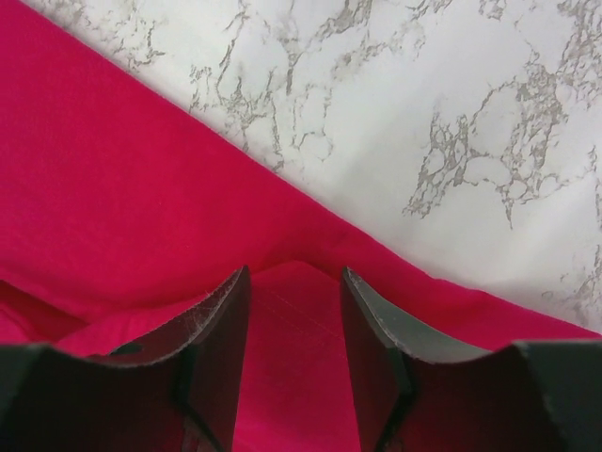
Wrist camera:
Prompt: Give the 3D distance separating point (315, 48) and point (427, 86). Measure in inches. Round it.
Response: Straight line: 2 inches.

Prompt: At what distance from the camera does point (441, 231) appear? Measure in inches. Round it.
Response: Its depth is about 7 inches.

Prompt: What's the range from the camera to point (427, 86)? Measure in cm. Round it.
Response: 17 centimeters, roughly.

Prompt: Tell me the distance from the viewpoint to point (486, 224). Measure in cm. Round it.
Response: Roughly 18 centimeters from the viewpoint.

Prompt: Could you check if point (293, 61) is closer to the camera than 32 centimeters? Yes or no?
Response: yes

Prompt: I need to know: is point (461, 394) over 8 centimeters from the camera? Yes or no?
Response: no

